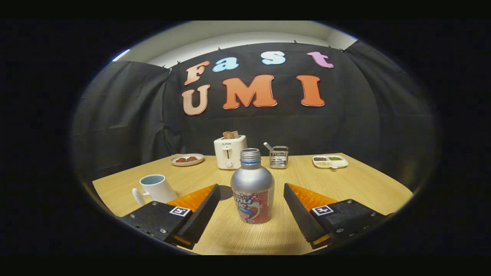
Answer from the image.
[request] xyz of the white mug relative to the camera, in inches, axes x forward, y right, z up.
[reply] (7.8, -8.0, -4.4)
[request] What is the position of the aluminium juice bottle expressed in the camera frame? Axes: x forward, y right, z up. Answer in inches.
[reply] (6.9, 0.2, -3.0)
